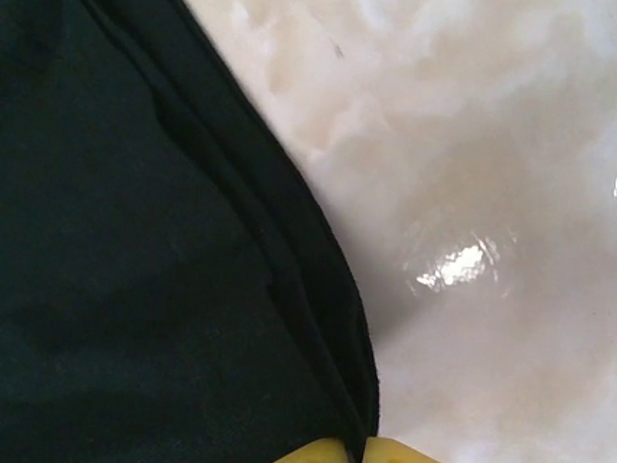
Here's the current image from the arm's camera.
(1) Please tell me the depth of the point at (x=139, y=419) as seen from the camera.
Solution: 157 mm.
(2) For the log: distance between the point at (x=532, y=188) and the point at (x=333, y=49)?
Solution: 55 mm.
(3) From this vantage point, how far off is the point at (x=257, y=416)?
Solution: 145 mm.
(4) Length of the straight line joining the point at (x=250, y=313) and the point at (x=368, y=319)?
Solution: 31 mm.
